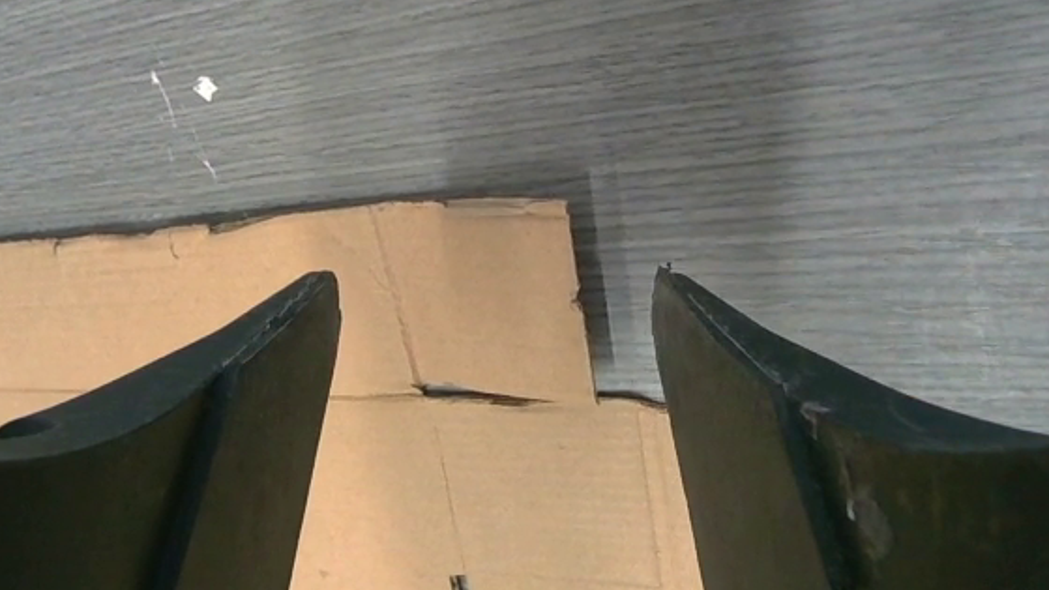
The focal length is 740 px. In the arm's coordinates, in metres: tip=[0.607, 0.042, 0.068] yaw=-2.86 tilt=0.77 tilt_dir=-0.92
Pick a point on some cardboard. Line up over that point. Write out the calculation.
Cardboard: pixel (519, 486)
Spot straight below the gripper: (547, 236)
Offset right in the image ≈ -0.010 m
Offset up in the image ≈ -0.076 m
Image right, in the arm's axes = (cos(yaw), sin(yaw)) = (cos(-2.86), sin(-2.86)) = (-0.961, -0.278)
Image up, in the arm's axes = (-sin(yaw), cos(yaw)) = (0.278, -0.961)
Move = offset right * image right + offset up * image up = -0.010 * (-0.961, -0.278) + (-0.076) * (0.278, -0.961) = (-0.012, 0.076) m
Goal = tip + move = (0.607, 0.042) + (-0.012, 0.076) = (0.595, 0.118) m
Distance to move = sqrt((-0.012)^2 + 0.076^2) = 0.077 m
Already lined up (within 0.02 m)? 0.077 >= 0.02, so no
